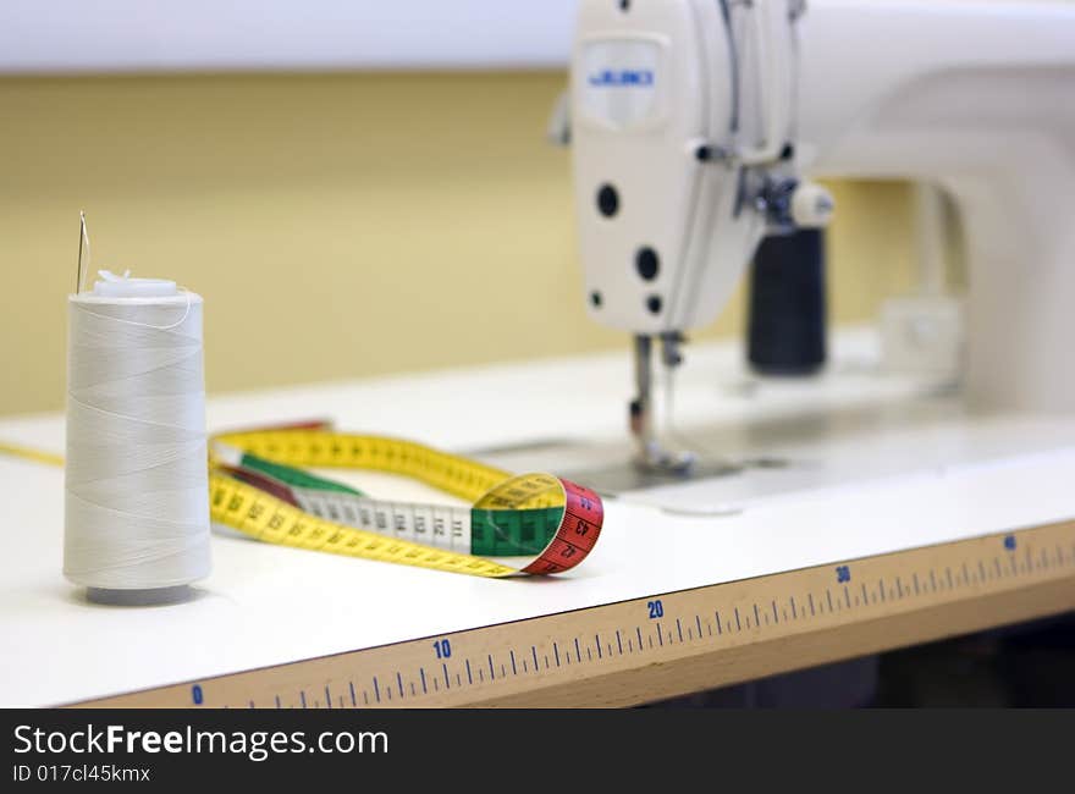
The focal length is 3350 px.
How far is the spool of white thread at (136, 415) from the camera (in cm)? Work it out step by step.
Edge pixels: (136, 277), (136, 598)
Physical size ≈ 13.2 cm
Apparent size = 598 − 277 = 321 px
Distance from the camera = focal length × physical size ÷ apparent size = 3350 × 13.2 ÷ 321 = 137.8 cm
